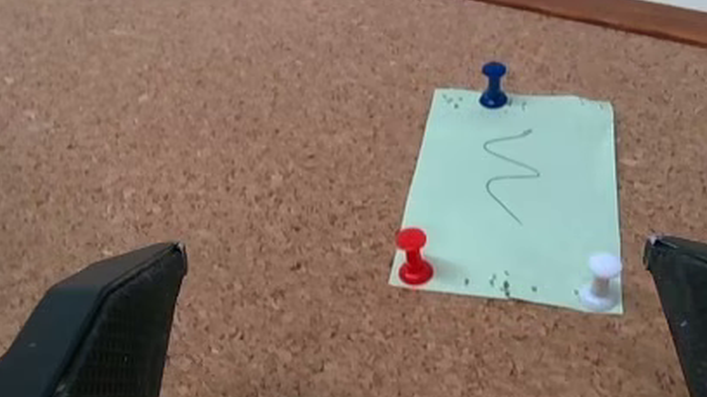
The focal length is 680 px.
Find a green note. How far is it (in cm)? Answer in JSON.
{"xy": [518, 191], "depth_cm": 17.1}
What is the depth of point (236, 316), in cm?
15.1
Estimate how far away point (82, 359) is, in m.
0.067
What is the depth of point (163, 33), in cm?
24.3
